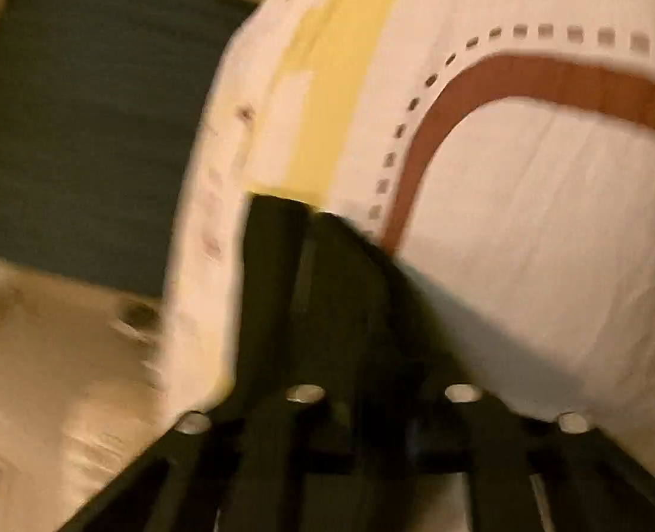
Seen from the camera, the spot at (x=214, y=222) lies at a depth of 20.2 inches.
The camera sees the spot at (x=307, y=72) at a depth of 10.1 inches.
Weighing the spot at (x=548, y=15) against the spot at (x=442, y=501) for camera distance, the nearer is the spot at (x=548, y=15).
